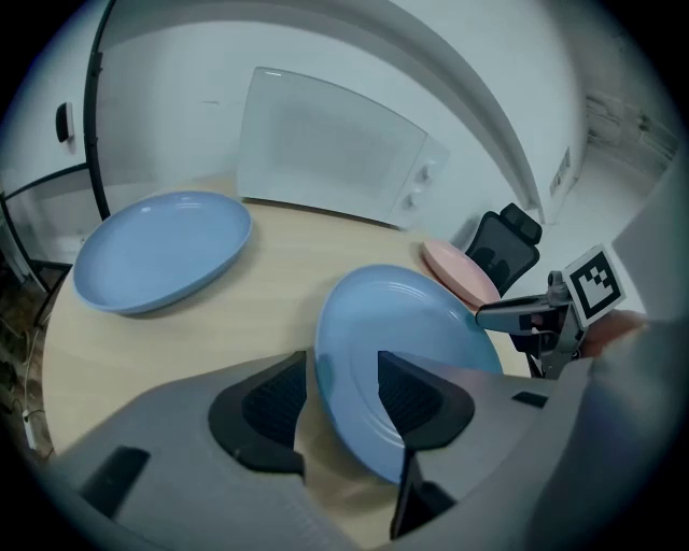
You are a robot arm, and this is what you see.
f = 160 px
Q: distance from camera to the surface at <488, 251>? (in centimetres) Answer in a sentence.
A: The estimated depth of the surface at <488, 251> from the camera is 95.4 cm.
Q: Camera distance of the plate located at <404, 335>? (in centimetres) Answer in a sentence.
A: The distance from the camera to the plate located at <404, 335> is 14.9 cm.
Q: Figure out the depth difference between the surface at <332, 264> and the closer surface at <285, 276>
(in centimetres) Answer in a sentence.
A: From the camera, the surface at <332, 264> is more distant than the surface at <285, 276> by 4.8 cm.
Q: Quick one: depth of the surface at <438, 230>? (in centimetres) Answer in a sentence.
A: The distance between the lens and the surface at <438, 230> is 106.5 cm.
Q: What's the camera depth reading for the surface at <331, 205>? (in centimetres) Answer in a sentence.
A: The surface at <331, 205> appears at a camera distance of 34.2 cm.
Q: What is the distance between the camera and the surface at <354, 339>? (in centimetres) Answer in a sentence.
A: The estimated depth of the surface at <354, 339> from the camera is 13.0 cm.
